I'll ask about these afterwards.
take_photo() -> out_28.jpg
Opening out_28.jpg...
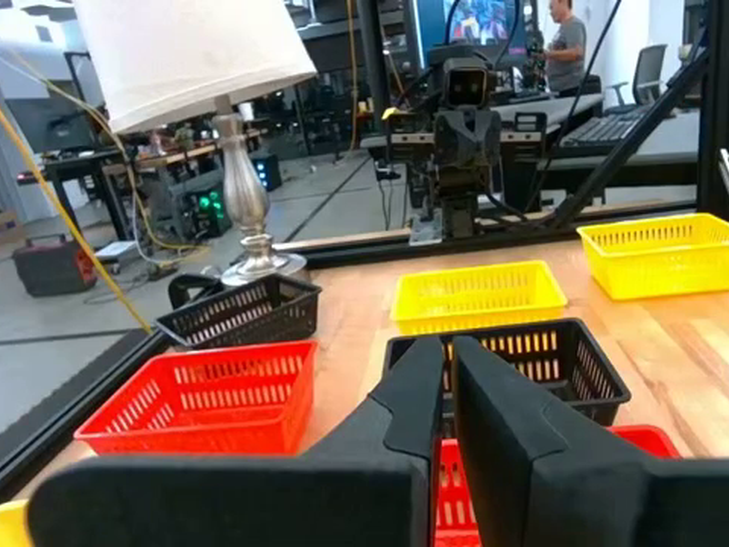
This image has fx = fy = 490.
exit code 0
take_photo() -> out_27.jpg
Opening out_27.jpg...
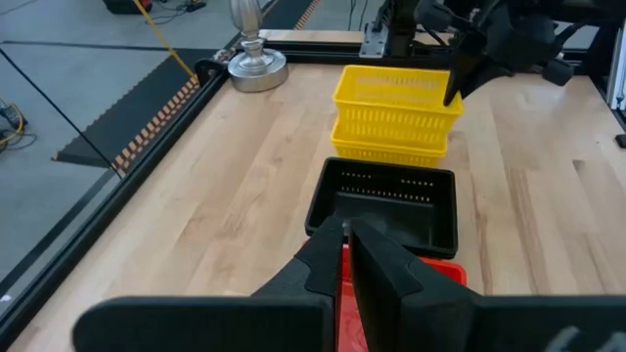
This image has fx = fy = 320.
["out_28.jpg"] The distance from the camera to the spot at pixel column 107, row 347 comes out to 2834mm.
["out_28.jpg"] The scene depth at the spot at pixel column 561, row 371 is 383mm.
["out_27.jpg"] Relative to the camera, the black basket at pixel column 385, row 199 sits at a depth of 424mm.
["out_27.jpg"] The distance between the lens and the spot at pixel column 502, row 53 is 299mm.
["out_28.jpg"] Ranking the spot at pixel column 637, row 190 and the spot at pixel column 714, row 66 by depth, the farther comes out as the spot at pixel column 637, row 190.
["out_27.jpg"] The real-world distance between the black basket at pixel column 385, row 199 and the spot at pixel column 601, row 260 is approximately 244mm.
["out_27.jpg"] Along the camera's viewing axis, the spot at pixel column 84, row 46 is 3108mm out.
